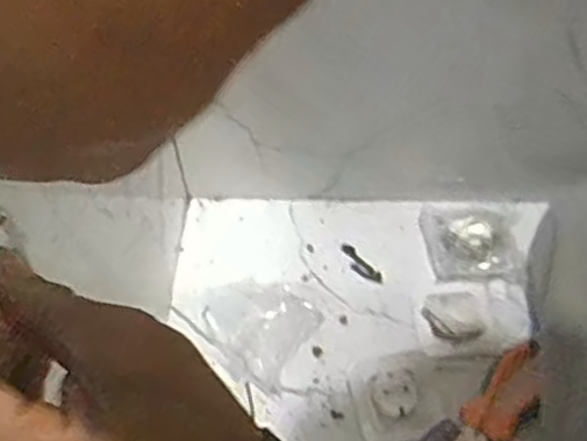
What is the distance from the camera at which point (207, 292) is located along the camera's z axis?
79.9 centimetres

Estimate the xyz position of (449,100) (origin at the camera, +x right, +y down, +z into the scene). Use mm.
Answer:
(162, -125, 764)

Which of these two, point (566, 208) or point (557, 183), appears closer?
point (566, 208)

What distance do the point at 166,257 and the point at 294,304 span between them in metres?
0.155

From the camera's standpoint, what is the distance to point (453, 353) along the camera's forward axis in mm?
748

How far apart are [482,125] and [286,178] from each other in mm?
230

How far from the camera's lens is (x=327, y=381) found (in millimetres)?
744

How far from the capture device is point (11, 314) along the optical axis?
25.4 centimetres

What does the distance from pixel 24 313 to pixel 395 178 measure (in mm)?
640

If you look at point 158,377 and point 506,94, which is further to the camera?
point 506,94

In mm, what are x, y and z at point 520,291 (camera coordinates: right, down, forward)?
(234, 72, 778)

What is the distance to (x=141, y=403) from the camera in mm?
272

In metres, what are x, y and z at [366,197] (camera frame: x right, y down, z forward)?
(0.086, -0.028, 0.871)

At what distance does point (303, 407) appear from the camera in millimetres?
728

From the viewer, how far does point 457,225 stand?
2.601 feet

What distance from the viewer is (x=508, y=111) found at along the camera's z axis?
760mm

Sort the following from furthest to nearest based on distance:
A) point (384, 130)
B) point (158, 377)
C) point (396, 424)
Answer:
point (384, 130), point (396, 424), point (158, 377)

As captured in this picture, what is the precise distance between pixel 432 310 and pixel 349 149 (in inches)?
8.05

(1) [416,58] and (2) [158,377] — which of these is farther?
(1) [416,58]

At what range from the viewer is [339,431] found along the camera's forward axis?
2.345 ft

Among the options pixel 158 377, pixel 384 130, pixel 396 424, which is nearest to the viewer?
pixel 158 377

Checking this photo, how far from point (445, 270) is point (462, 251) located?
2.6 centimetres

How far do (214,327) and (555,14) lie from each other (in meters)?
0.447
